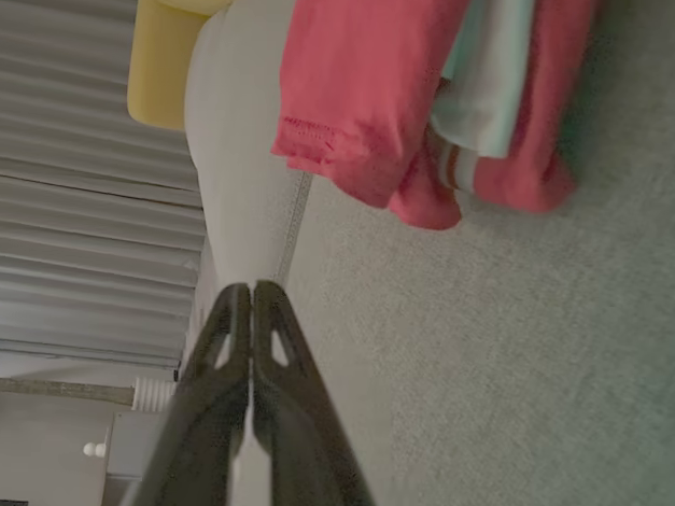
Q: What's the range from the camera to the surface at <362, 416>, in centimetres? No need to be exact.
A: 25
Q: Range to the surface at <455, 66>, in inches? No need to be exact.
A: 6
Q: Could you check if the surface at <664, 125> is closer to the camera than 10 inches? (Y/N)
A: Y
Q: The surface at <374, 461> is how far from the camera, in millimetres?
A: 233
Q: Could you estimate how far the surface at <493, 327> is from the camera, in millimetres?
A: 182
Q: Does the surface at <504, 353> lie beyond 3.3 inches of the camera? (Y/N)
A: Y
